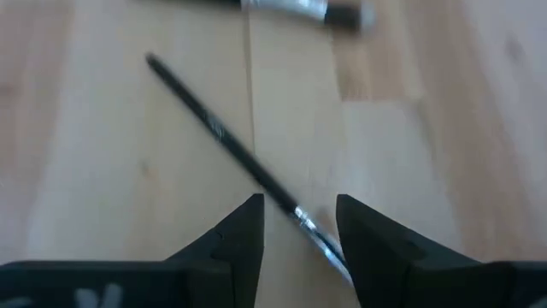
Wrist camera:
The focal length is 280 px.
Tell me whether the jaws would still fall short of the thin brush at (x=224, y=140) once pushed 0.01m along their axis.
yes
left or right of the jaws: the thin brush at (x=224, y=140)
left
